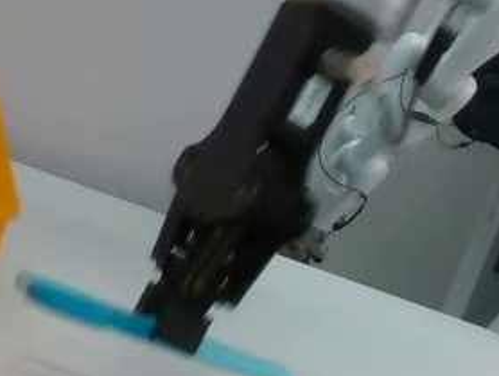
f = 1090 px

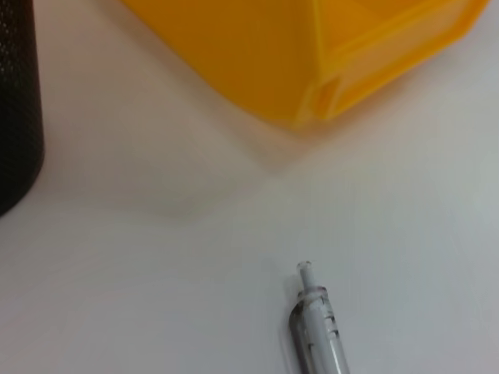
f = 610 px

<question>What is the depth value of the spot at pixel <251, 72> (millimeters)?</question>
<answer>243</answer>
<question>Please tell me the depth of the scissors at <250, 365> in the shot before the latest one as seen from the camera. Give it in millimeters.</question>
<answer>558</answer>
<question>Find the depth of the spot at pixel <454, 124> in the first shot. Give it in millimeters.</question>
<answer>1968</answer>
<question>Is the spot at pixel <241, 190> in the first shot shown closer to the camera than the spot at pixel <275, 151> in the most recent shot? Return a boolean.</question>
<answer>False</answer>
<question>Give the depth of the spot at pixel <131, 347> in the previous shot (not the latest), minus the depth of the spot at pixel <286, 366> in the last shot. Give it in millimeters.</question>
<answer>324</answer>
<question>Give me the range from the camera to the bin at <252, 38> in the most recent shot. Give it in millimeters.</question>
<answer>231</answer>
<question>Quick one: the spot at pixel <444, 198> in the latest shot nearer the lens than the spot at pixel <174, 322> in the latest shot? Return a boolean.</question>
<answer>False</answer>
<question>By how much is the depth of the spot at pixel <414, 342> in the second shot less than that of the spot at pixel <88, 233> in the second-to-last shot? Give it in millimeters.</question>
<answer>457</answer>
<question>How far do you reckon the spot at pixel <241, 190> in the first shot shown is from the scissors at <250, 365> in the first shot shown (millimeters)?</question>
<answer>136</answer>
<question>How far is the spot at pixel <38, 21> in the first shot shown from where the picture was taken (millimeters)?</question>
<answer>789</answer>
